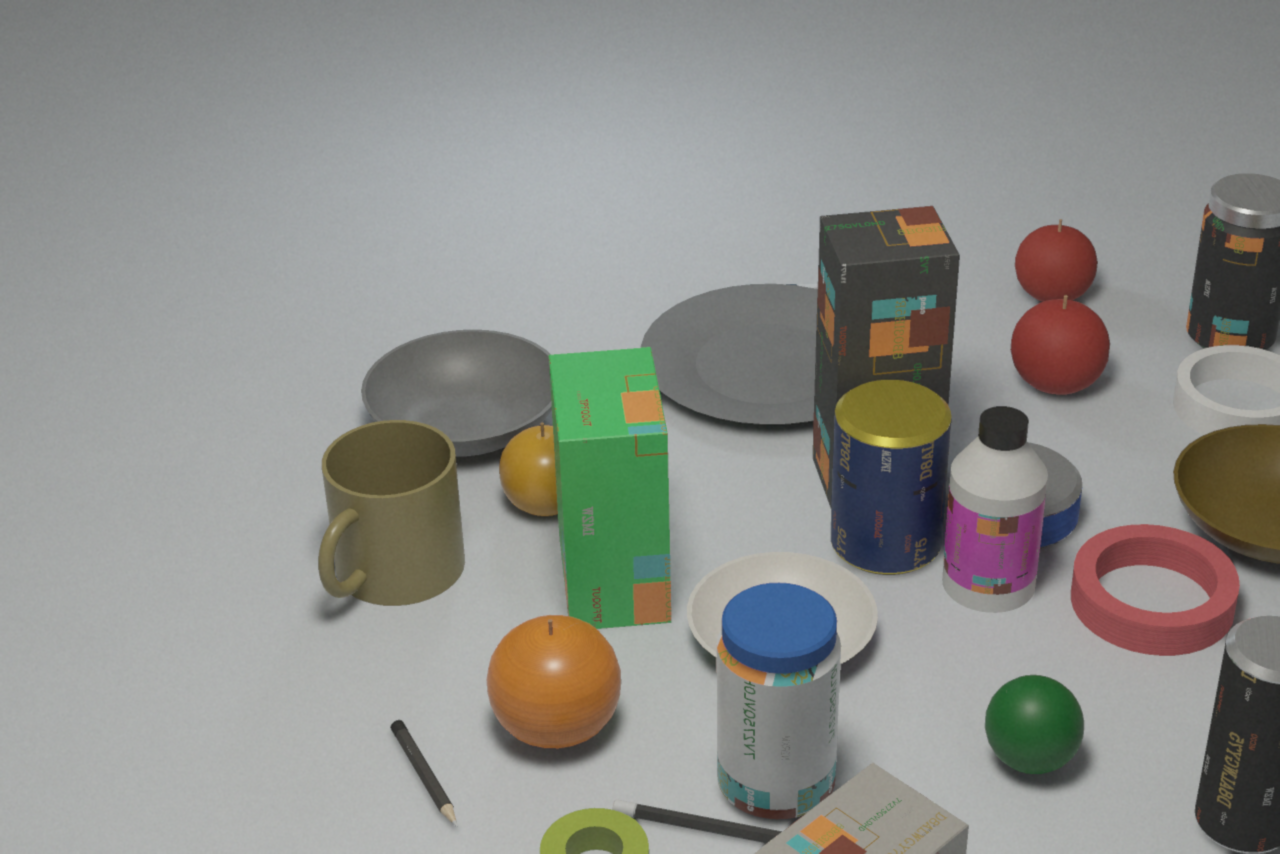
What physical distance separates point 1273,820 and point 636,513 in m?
0.407

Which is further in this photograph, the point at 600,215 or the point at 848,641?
the point at 600,215

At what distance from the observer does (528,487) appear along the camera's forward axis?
1.364 metres

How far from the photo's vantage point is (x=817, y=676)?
109.9 cm

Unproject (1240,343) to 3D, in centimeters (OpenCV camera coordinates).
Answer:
(44.9, -6.2, 152.4)

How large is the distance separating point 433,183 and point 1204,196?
0.667m

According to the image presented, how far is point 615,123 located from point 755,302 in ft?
1.173

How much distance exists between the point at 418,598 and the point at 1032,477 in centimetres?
39.9

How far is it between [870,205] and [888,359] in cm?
44.6

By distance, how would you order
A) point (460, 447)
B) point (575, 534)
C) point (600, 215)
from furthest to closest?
1. point (600, 215)
2. point (460, 447)
3. point (575, 534)

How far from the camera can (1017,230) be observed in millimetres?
1704

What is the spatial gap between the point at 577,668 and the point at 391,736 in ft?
0.437

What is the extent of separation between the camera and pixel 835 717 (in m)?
1.135

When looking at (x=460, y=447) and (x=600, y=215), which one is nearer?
(x=460, y=447)

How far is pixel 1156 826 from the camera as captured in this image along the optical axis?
1.148 metres

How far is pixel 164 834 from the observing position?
1161mm

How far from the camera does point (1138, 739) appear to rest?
3.955 feet

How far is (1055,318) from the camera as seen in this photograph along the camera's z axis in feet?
4.819

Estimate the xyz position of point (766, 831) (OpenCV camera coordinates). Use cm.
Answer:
(7.1, 22.7, 114.1)

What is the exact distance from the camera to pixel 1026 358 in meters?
1.476

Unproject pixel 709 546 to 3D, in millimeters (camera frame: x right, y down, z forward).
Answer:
(47, 80, 1366)

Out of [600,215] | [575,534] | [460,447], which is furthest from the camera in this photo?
[600,215]
